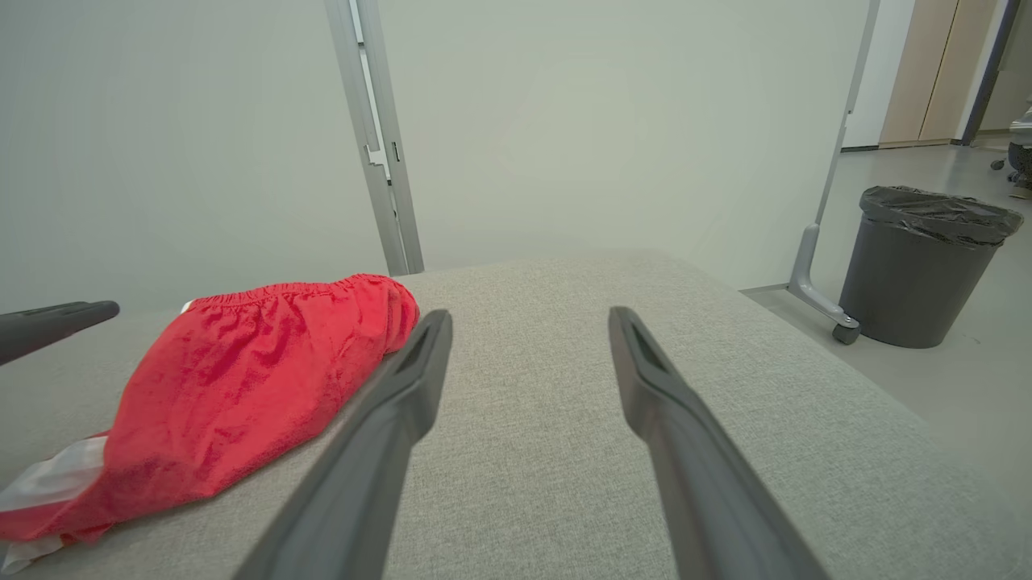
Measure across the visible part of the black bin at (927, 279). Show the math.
Real size ≈ 35.5 cm
Endpoints: (913, 348), (945, 194)
Apparent size = √((945 - 913)² + (348 - 194)²) = 157 px
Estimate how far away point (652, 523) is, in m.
0.217
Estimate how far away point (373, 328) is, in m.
0.316
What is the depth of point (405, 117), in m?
0.718
